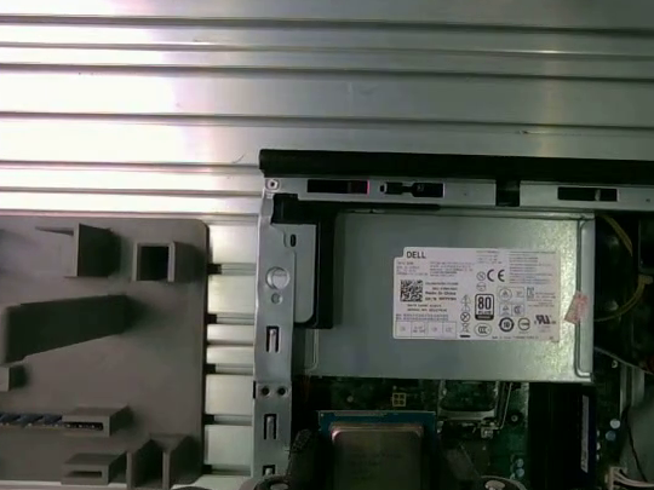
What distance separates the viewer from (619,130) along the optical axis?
0.375 metres

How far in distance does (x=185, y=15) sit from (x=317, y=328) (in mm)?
313

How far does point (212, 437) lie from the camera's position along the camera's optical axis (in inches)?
14.84

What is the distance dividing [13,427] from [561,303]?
1.271ft

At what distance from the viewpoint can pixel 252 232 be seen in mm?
386

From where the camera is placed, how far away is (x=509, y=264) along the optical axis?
21.8cm

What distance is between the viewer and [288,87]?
1.286 ft

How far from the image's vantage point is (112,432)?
35.6 centimetres

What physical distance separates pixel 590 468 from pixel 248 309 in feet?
0.905

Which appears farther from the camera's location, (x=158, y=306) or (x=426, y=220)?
(x=158, y=306)

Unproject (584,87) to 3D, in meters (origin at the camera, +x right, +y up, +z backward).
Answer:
(0.207, 0.127, -0.379)

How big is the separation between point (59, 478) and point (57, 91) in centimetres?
31.0

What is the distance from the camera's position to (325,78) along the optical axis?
1.282 ft

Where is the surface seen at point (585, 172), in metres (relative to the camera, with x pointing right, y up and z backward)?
(0.114, 0.032, -0.207)

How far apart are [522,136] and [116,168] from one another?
0.328 meters

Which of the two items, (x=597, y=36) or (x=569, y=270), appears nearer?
(x=569, y=270)

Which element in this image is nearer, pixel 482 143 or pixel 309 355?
pixel 309 355

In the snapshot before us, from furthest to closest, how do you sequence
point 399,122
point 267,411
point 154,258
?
point 399,122, point 154,258, point 267,411

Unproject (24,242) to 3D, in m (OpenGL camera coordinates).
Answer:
(-0.240, 0.002, -0.390)

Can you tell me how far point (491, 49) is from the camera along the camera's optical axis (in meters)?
0.384

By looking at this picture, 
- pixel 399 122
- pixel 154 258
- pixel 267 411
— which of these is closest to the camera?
pixel 267 411

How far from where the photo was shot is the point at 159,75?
399 millimetres

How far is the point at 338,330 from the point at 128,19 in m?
0.334
